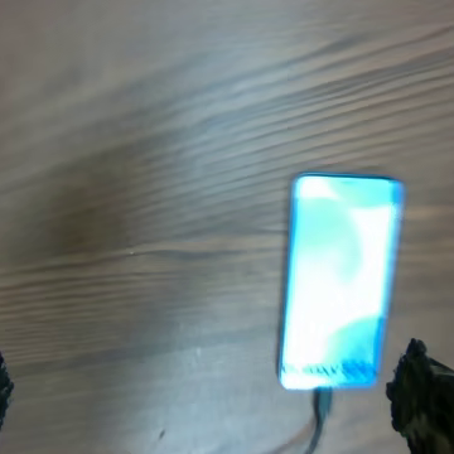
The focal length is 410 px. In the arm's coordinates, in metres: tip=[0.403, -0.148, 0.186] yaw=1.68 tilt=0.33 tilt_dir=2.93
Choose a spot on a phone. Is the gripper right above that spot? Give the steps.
Phone: at (346, 206)
Where the gripper would land: (176, 237)
Offset right in the picture ≈ 0.117 m
Offset up in the picture ≈ 0.022 m
Picture right, in the arm's axes = (cos(yaw), sin(yaw)) = (cos(1.68), sin(1.68)) = (-0.109, 0.994)
Picture up, in the arm's axes = (-sin(yaw), cos(yaw)) = (-0.994, -0.109)
Move = offset right · picture right + offset up · picture up = 0.117 · (-0.109, 0.994) + 0.022 · (-0.994, -0.109) = (-0.035, 0.114) m
Goal = tip + move = (0.403, -0.148) + (-0.035, 0.114) = (0.368, -0.034) m
Length of the move = √((-0.035)² + 0.114²) = 0.119 m
Lined up (within 0.02 m)? 0.119 ≥ 0.02, so no
